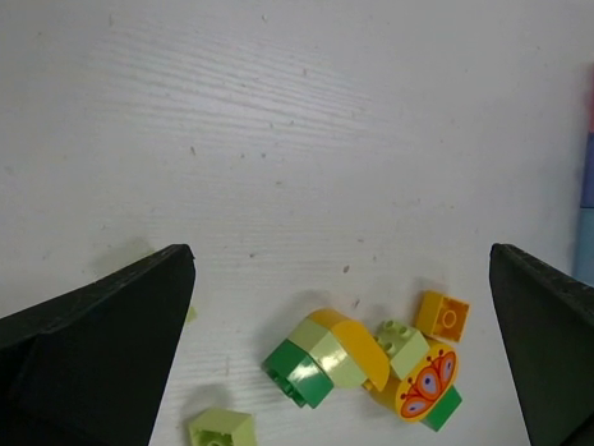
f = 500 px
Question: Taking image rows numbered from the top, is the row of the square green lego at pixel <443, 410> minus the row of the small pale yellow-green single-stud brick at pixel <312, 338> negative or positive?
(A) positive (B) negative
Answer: A

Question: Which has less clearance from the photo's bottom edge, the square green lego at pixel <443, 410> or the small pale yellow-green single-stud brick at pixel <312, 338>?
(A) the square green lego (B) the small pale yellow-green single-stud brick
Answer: A

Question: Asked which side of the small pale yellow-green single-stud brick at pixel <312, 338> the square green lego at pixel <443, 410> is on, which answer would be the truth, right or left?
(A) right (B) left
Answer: A

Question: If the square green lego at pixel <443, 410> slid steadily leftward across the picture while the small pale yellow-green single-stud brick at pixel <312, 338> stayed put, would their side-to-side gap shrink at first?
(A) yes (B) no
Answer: A

